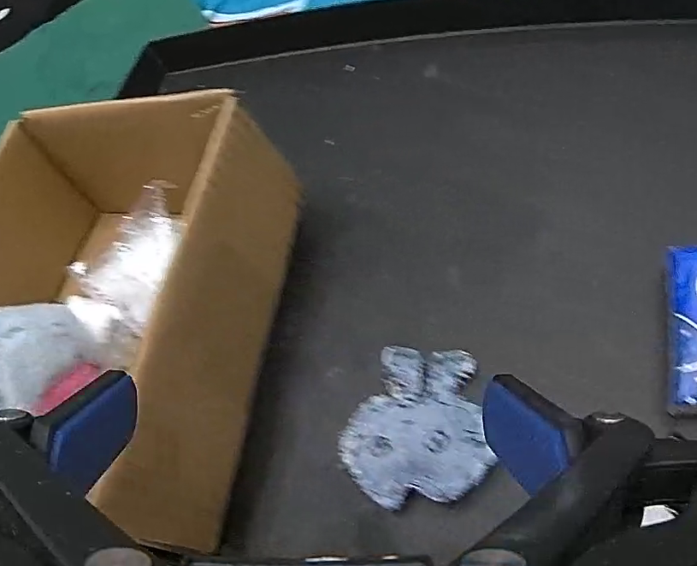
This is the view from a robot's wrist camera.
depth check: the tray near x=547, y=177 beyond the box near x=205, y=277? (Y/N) Y.
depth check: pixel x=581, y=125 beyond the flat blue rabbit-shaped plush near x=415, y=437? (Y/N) Y.
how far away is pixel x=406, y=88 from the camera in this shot 37.8 centimeters.
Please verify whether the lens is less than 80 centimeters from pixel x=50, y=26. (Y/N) Y.
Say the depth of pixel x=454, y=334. 29.8 centimeters.
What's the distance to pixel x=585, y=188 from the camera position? 30.8 centimeters.
